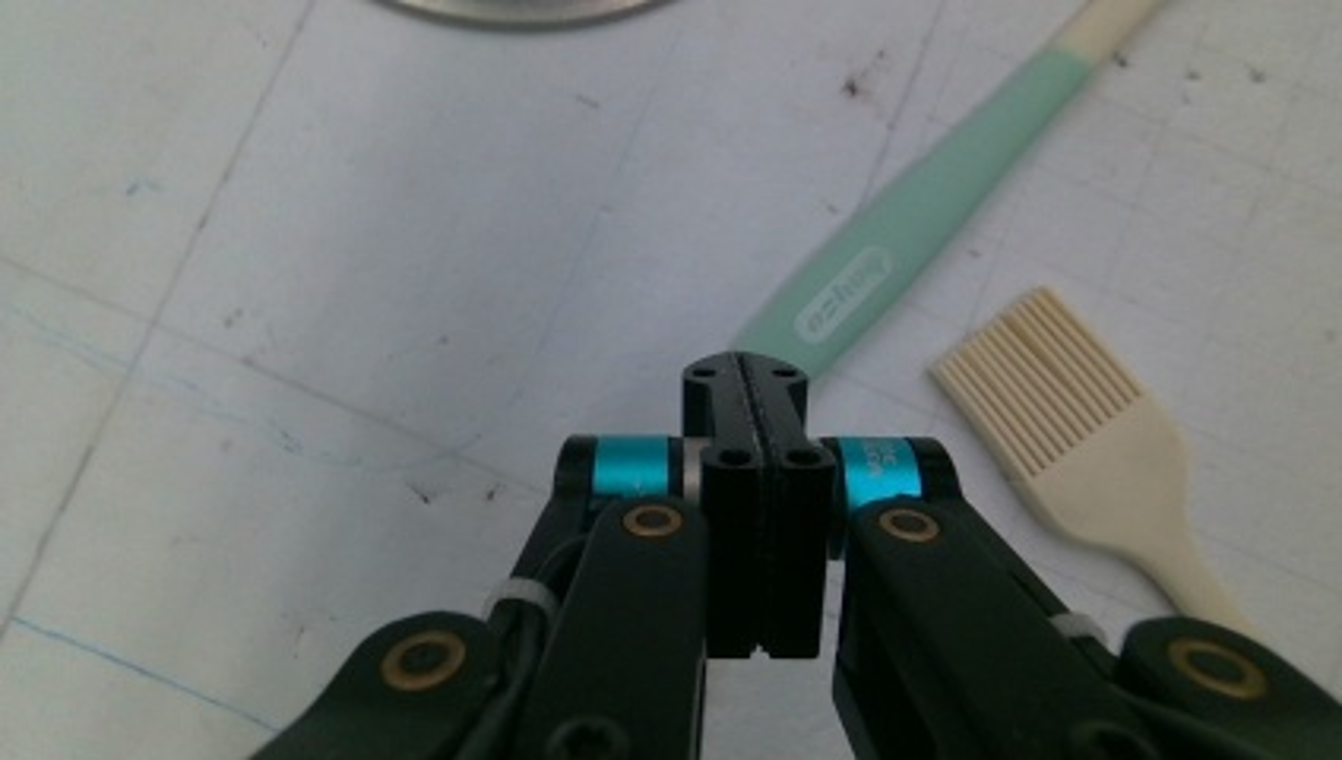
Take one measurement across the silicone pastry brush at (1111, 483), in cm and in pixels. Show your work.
Actual size ≈ 3.1 cm
Edges: (1057, 526), (1174, 435)
Size in the image = √((1174 - 1057)² + (526 - 435)²) = 148 px
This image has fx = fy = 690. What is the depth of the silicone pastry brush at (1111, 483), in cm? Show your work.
Distance from the camera = focal length · actual size / size in the image = 690 · 3.1 / 148 = 14.5 cm
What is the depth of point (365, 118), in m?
0.145
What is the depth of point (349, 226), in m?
0.144
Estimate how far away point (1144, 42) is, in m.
0.149
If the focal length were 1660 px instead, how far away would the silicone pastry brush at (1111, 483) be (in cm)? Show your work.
Distance from the camera = focal length · actual size / size in the image = 1660 · 3.1 / 148 = 34.8 cm
